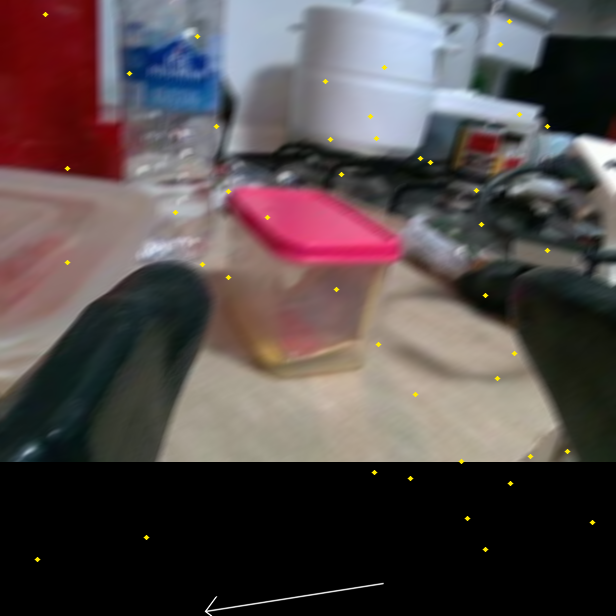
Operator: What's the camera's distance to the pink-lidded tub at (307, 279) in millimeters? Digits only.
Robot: 214
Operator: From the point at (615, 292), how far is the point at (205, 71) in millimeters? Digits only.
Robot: 273
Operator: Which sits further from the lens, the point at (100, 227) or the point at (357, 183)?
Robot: point at (357, 183)
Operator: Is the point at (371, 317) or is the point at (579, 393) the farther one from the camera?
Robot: point at (371, 317)
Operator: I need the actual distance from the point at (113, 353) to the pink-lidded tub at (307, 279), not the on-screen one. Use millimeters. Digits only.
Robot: 153
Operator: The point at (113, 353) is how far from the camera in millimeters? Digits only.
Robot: 63
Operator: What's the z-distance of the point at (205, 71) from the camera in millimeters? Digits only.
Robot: 306
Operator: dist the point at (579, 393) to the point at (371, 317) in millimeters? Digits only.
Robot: 162
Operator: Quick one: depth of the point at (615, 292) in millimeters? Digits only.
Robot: 79
